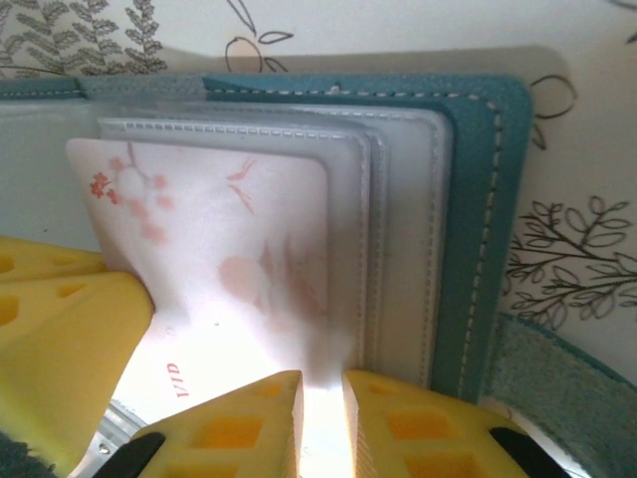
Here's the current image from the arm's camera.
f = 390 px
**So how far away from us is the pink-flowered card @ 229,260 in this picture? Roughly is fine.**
0.08 m.

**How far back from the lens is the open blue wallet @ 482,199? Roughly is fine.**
0.06 m.

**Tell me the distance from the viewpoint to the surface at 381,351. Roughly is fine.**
0.08 m.

